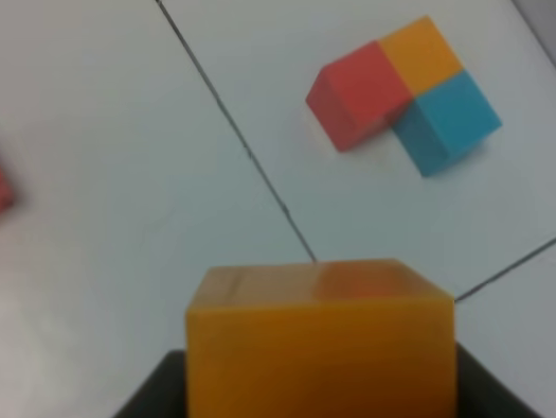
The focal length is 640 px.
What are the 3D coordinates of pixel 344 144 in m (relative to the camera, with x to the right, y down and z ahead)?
(0.040, -0.038, 0.384)

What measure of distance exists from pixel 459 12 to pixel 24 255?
0.32 meters

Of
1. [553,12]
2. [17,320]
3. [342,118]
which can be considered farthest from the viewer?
[553,12]

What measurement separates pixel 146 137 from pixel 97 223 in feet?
0.19

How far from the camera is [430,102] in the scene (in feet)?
1.22

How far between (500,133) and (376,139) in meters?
0.09

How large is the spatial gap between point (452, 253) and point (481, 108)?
87 mm

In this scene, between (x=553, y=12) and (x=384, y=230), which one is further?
(x=553, y=12)

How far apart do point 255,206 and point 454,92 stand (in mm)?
133

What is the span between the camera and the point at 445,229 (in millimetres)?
395

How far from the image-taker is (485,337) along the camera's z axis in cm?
38.0

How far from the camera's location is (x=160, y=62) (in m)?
0.39

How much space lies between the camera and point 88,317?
13.30 inches

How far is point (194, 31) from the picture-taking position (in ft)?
1.30

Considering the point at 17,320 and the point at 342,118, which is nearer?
the point at 17,320

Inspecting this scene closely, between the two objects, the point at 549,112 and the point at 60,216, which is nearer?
the point at 60,216

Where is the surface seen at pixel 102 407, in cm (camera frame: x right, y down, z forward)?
(-3.1, 3.5, 11.3)

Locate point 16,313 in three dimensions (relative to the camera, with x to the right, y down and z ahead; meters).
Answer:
(-0.133, 0.053, 0.331)

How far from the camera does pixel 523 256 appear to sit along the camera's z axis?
402 mm

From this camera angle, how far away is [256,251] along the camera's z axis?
36.7 centimetres

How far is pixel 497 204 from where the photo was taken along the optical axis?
40.8 centimetres

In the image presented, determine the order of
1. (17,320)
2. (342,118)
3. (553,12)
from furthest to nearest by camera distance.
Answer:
(553,12) > (342,118) > (17,320)

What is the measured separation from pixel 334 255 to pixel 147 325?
112mm
